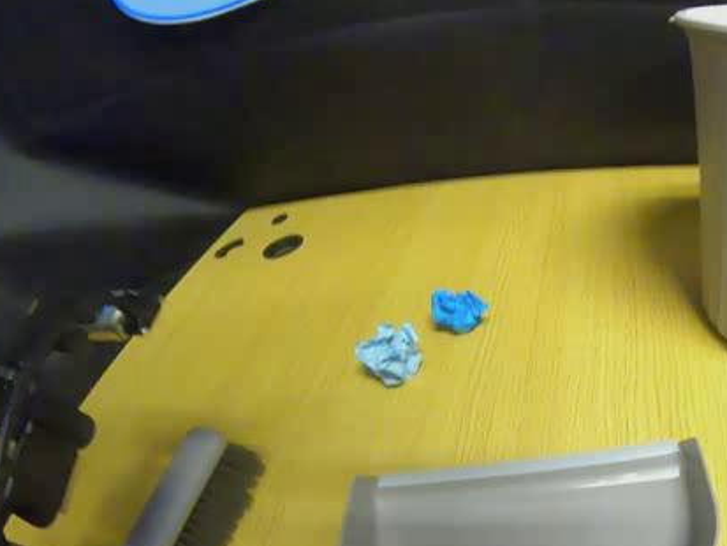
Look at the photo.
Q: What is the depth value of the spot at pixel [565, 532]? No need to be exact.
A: roughly 24 centimeters
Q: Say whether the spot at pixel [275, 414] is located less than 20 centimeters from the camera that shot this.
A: no
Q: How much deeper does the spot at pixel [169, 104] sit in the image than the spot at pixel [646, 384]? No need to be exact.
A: roughly 27 centimeters
